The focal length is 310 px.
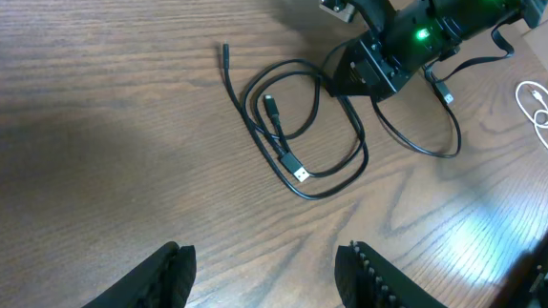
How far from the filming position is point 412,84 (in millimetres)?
485

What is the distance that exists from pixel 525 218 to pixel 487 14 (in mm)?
393

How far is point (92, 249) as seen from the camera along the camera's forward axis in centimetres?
22.7

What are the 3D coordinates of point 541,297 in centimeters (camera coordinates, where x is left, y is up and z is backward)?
(-33.6, -18.0, -39.6)

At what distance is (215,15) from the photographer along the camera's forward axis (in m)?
0.36

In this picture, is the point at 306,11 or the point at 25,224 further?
the point at 306,11

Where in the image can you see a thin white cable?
[543, 113]

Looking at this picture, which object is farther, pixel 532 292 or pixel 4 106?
pixel 532 292

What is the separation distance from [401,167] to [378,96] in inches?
5.06

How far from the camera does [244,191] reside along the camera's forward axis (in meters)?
0.30

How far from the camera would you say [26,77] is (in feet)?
0.81

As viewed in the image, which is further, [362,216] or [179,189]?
[362,216]

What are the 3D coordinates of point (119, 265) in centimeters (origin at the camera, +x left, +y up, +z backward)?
(11.7, -8.4, -23.2)

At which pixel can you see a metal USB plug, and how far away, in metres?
[300,173], 0.330 metres

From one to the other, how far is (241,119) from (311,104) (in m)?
0.10

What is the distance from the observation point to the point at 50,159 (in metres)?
0.23

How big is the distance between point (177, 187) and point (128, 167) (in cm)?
4.4

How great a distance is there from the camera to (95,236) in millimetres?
231

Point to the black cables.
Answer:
(272, 110)

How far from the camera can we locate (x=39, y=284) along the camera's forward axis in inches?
8.16
